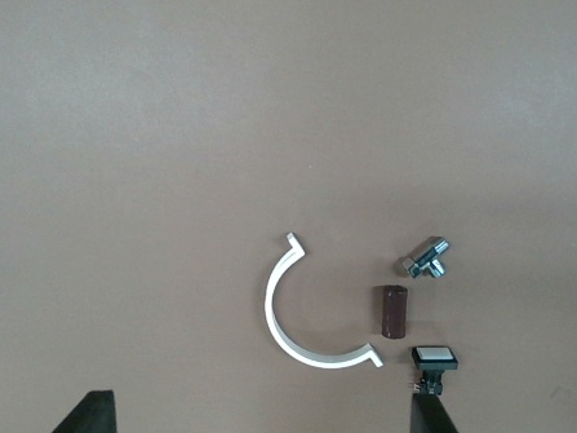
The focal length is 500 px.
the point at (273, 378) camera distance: 64 cm
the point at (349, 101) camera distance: 59 cm
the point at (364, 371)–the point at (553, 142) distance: 36 cm
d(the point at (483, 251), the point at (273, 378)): 31 cm
